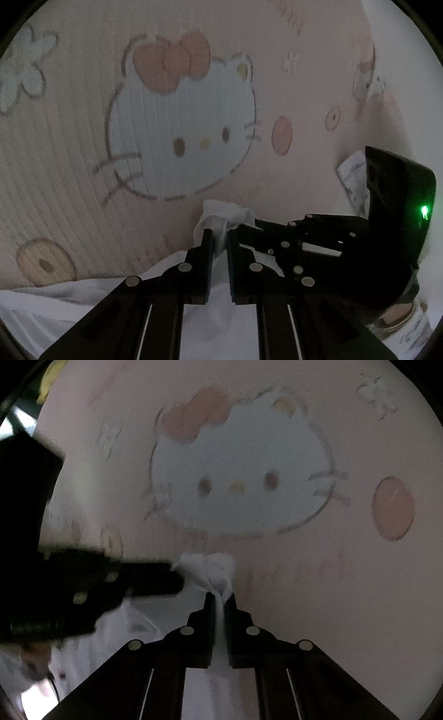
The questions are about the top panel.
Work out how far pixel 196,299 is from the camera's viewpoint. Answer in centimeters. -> Approx. 6.4 centimeters.
